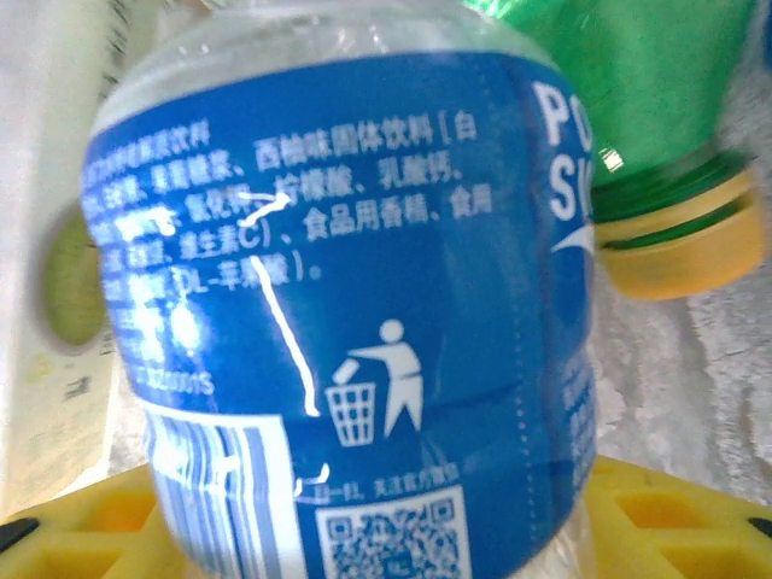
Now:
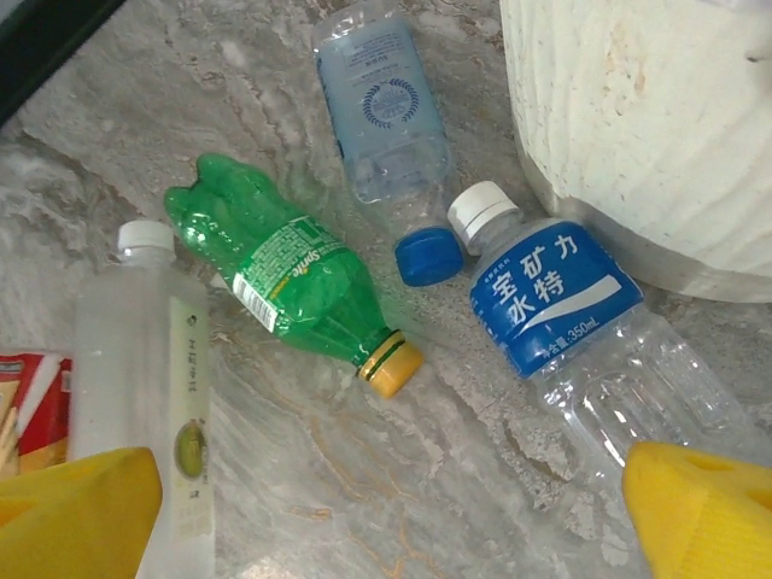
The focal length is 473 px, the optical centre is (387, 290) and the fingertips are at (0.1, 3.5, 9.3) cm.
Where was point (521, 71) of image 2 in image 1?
out of view
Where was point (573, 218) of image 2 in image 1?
out of view
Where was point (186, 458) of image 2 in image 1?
[64, 301]
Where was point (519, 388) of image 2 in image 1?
out of view
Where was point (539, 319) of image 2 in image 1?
out of view
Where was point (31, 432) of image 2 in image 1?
out of view
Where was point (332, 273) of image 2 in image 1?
out of view
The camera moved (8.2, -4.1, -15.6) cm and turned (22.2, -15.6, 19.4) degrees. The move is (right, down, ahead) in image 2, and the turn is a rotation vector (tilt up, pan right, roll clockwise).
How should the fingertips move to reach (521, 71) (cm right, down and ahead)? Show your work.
In image 1: out of view, so can't triangulate
Depth ≈ 18.0 cm
Right of the camera = (x - centre x) * depth / focal length = (521 - 387) * 18.0 / 473 = 5.1 cm
Down from the camera = (y - centre y) * depth / focal length = (71 - 290) * 18.0 / 473 = -8.3 cm
From the fingertips = (right, down, depth) - fingertips = (5.1, -8.3, 18.0) - (0.1, 3.5, 9.3) = (5.0, -11.8, 8.7) cm
Between the fingers? no
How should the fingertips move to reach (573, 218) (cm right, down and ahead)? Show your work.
In image 1: out of view, so can't triangulate
Depth ≈ 22.2 cm
Right of the camera = (x - centre x) * depth / focal length = (573 - 387) * 22.2 / 473 = 8.7 cm
Down from the camera = (y - centre y) * depth / focal length = (218 - 290) * 22.2 / 473 = -3.4 cm
From the fingertips = (right, down, depth) - fingertips = (8.7, -3.4, 22.2) - (0.1, 3.5, 9.3) = (8.6, -6.9, 12.9) cm
Between the fingers? no
